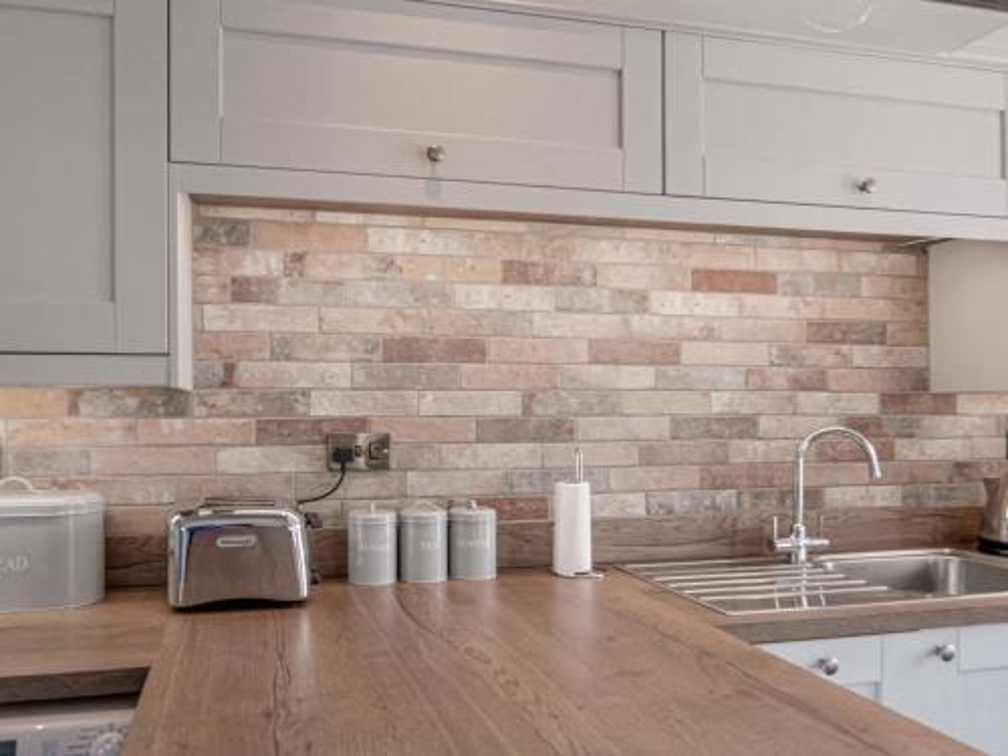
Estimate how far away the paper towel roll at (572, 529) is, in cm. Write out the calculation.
Endpoints: (572, 482), (572, 576)
Physical size: about 21.5 cm
Size in pixels = 576 - 482 = 94 px
Focal length: about 880 px
Depth = focal length * physical size / size in pixels = 880 * 21.5 / 94 = 201.3 cm
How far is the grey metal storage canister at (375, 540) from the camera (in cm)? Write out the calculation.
Endpoints: (372, 503), (372, 586)
Physical size: about 18.0 cm
Size in pixels = 586 - 503 = 83 px
Depth = focal length * physical size / size in pixels = 880 * 18.0 / 83 = 190.8 cm
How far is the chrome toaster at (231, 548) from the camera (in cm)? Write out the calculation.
Endpoints: (167, 554), (311, 554)
Physical size: about 27.6 cm
Size in pixels = 311 - 167 = 144 px
Depth = focal length * physical size / size in pixels = 880 * 27.6 / 144 = 168.7 cm
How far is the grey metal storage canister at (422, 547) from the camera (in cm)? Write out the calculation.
Endpoints: (423, 501), (422, 583)
Physical size: about 17.8 cm
Size in pixels = sqrt((423 - 422)^2 + (583 - 501)^2) = 82 px
Depth = focal length * physical size / size in pixels = 880 * 17.8 / 82 = 191.0 cm
